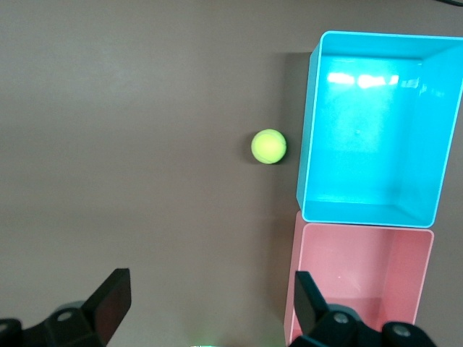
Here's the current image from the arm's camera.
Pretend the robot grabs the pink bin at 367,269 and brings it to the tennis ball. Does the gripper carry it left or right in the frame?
Left
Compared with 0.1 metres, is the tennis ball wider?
No
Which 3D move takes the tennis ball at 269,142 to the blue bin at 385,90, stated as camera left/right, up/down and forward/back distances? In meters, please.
0.234 metres to the right, then 0.107 metres up, then 0.025 metres forward
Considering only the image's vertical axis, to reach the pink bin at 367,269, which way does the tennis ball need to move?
Down
